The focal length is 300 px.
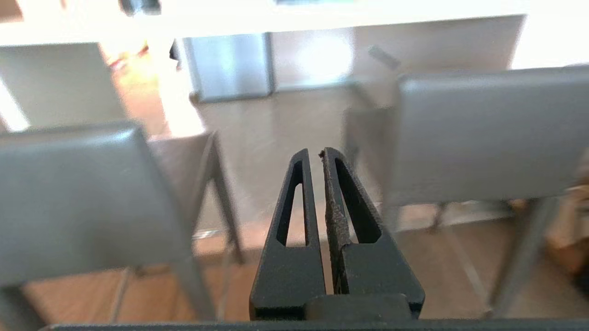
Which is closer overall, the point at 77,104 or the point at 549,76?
the point at 549,76

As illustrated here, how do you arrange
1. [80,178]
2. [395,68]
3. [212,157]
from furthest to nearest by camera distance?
[395,68]
[212,157]
[80,178]

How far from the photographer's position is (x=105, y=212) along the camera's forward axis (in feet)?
1.334

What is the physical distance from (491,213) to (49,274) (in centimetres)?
141.6

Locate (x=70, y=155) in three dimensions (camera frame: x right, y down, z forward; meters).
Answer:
(-0.269, -0.013, 0.352)

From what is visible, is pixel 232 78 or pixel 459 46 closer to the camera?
pixel 459 46

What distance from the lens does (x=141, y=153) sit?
365 mm

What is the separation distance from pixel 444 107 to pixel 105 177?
1.594ft

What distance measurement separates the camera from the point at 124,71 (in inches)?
132.10

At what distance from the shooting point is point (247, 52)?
229.5 cm

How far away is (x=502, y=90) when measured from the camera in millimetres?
443

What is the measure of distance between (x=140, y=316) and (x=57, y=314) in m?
0.282

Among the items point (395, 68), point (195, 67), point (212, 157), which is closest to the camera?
point (212, 157)

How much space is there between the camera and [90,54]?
3.801 ft

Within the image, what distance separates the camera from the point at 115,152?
357mm

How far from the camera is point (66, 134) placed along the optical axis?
0.345 metres

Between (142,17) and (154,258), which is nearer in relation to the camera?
(154,258)

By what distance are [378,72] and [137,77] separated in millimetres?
2569

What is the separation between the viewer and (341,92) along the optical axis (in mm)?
2511

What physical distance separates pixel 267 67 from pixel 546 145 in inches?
84.21

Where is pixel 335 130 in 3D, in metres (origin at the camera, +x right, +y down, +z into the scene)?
(0.259, -0.236, 1.952)

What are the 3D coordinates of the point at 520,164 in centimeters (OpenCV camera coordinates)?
(39.9, -0.4, 52.6)

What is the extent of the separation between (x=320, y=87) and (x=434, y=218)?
5.586 ft
